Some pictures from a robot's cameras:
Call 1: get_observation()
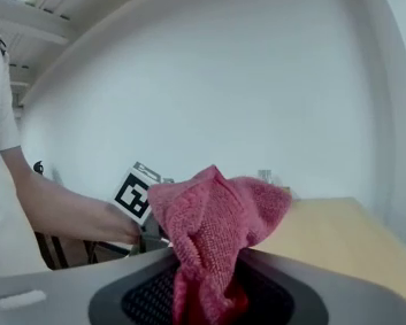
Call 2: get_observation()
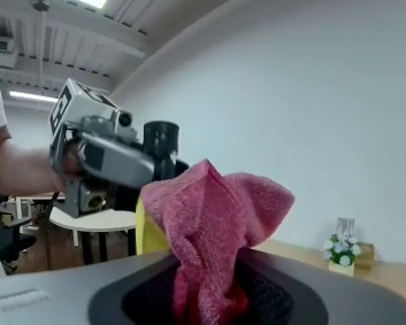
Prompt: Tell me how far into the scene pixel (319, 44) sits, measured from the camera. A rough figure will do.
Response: Approximately 79 cm.

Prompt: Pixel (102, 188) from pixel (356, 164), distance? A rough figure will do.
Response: Approximately 100 cm.

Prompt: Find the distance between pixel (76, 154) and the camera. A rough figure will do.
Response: Approximately 16 cm.

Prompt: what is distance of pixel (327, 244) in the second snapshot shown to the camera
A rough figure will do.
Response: Approximately 53 cm.

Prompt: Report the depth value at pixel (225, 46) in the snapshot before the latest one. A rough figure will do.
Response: Approximately 108 cm.

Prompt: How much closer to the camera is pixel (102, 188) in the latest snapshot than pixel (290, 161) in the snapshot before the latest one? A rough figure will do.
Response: 83 cm.

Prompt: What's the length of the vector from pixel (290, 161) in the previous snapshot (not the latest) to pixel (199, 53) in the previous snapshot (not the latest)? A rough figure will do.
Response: Approximately 100 cm.

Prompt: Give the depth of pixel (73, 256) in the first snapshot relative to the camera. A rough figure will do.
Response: Approximately 171 cm.

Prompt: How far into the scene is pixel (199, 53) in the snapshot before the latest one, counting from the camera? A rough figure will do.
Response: Approximately 117 cm.

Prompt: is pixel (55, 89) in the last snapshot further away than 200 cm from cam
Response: Yes.

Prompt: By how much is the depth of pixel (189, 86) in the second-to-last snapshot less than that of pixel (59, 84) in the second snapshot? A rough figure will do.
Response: 187 cm.

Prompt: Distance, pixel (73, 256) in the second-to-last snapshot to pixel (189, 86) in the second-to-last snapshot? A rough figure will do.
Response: Approximately 233 cm.

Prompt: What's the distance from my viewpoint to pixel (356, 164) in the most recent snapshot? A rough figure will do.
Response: Approximately 68 cm.

